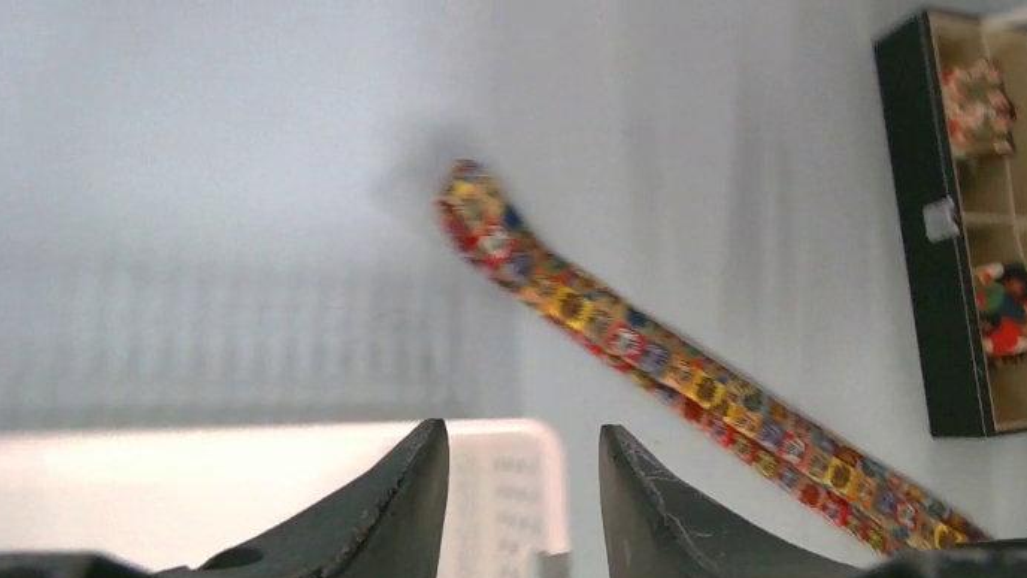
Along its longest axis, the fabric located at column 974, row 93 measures 7.2 cm.
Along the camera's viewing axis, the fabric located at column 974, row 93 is 48.3 cm out.
